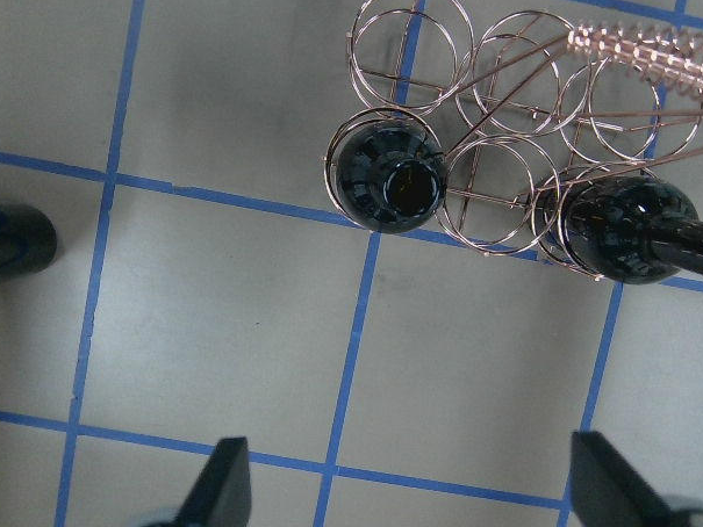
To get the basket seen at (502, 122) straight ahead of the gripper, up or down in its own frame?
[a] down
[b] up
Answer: [b]
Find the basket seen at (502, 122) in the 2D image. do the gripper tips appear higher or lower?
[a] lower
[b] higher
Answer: [a]
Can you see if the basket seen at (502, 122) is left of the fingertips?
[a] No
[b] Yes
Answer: [a]
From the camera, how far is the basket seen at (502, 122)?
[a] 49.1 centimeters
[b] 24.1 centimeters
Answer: [a]
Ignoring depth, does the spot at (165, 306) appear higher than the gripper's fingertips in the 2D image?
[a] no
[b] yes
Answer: [b]
